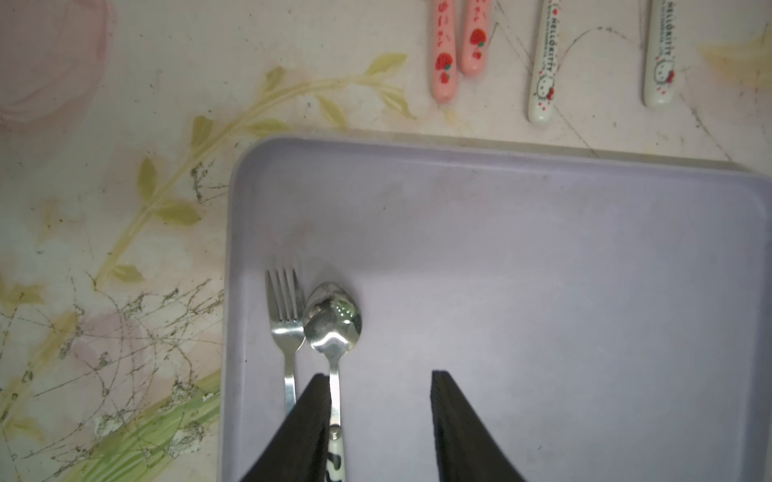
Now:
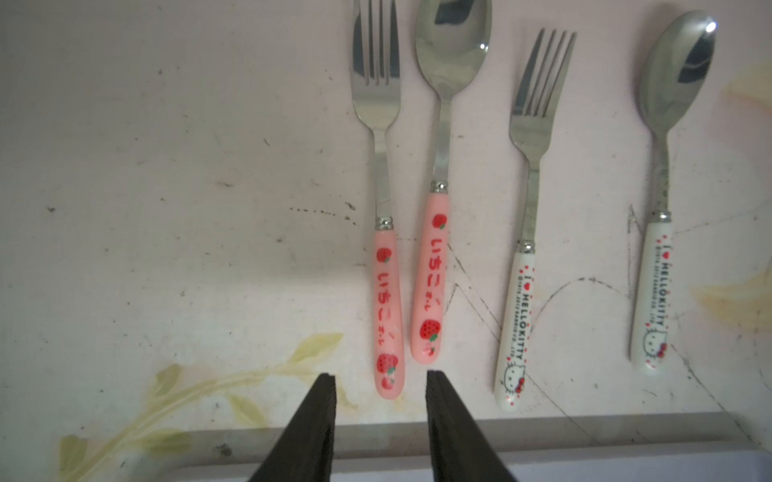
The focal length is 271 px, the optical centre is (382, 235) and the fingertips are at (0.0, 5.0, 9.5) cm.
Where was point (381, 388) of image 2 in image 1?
[438, 86]
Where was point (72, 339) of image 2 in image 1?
[208, 39]
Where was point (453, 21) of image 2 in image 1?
out of view
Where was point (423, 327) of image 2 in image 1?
[472, 35]
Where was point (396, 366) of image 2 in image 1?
[451, 65]
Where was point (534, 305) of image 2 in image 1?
[560, 46]
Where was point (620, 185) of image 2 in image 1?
out of view
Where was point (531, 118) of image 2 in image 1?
out of view
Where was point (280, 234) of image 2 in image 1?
out of view
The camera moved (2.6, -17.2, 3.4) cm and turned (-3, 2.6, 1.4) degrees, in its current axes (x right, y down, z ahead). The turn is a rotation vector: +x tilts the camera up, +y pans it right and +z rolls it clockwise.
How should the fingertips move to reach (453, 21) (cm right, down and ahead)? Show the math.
Same point in image 1: out of view, so can't triangulate
Depth by eye ≈ 12.7 cm
Right of the camera ≈ 3.4 cm
Down from the camera ≈ -9.4 cm
Offset = (right, down, depth) − fingertips = (3.4, -9.4, 12.7) − (0.0, 5.0, 9.5) = (3.4, -14.4, 3.2) cm
Would closing now pinch that exact spot? no
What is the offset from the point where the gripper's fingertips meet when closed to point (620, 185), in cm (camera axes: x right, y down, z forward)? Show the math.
Same point in image 1: out of view, so can't triangulate
Depth by eye ≈ 15.1 cm
Right of the camera ≈ 13.3 cm
Down from the camera ≈ -2.6 cm
Offset = (right, down, depth) − fingertips = (13.3, -2.6, 15.1) − (0.0, 5.0, 9.5) = (13.3, -7.6, 5.6) cm
Would closing now pinch that exact spot? no
